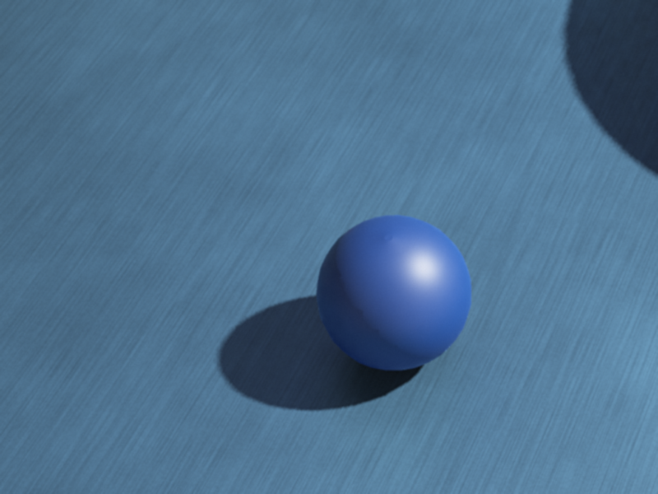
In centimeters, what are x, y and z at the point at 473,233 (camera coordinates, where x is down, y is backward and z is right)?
(-0.4, -45.8, 4.1)

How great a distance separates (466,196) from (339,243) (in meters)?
0.070

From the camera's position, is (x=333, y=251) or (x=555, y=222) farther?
(x=555, y=222)

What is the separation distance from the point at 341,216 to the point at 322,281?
60 millimetres

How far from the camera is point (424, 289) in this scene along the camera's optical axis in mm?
398

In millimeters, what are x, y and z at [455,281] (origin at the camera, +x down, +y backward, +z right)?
(9, -404, 31)

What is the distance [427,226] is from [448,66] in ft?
0.373

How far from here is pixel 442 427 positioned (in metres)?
0.410

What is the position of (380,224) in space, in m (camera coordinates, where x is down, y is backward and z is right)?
(-0.006, -0.408, 0.013)

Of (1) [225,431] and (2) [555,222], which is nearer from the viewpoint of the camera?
(1) [225,431]

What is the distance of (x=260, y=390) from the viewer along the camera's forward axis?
42.4 cm

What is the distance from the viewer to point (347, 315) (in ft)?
1.319

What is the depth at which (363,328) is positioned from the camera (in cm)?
40.1

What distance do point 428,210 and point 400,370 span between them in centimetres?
6.8

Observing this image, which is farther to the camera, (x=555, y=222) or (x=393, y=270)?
(x=555, y=222)

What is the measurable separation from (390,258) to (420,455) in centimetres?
5.0

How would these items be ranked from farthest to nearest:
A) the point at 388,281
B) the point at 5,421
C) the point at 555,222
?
the point at 555,222 > the point at 5,421 > the point at 388,281

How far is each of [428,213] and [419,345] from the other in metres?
0.071

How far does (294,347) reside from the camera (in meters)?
0.434

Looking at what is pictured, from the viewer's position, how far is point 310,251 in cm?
45.9

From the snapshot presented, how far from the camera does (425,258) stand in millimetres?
401

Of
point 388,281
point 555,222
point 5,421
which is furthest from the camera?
point 555,222

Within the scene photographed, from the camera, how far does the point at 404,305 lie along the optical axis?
1.303ft
